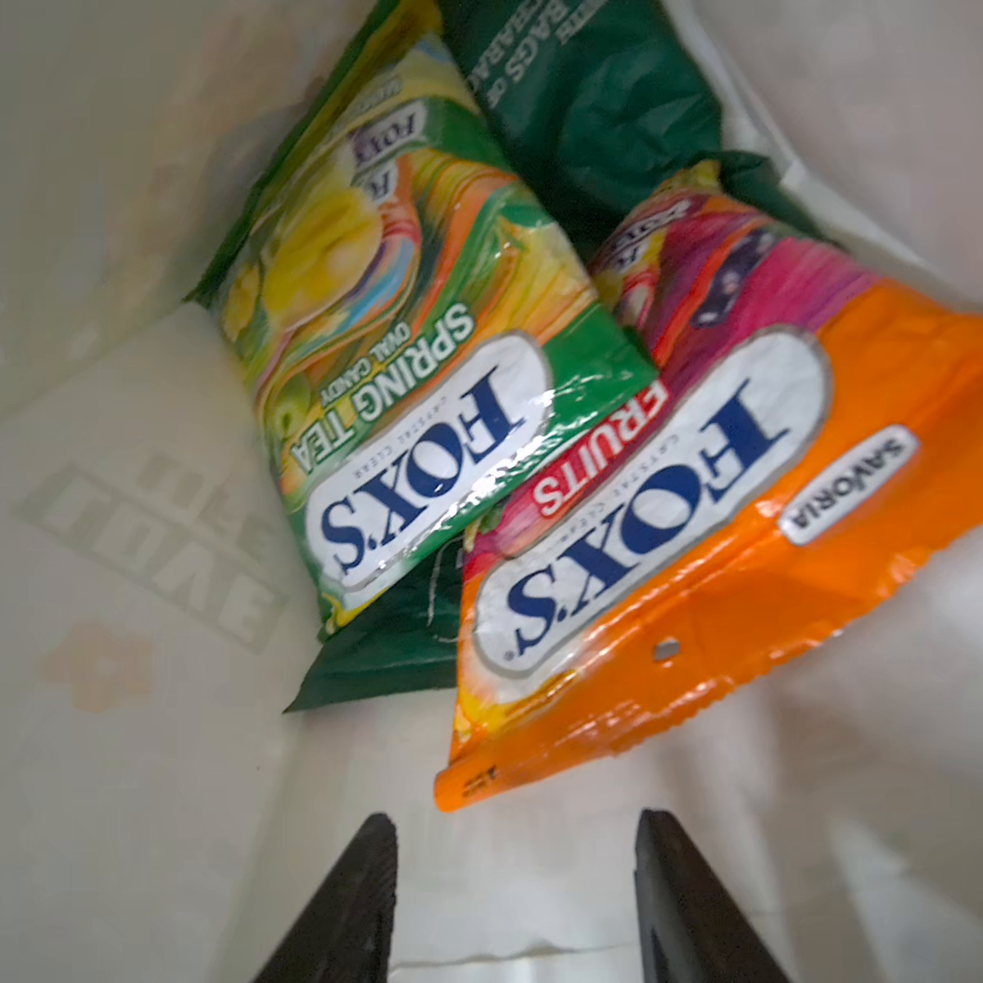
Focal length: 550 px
fingertips—the dark green packet seen at (591, 111) distance?

0.209m

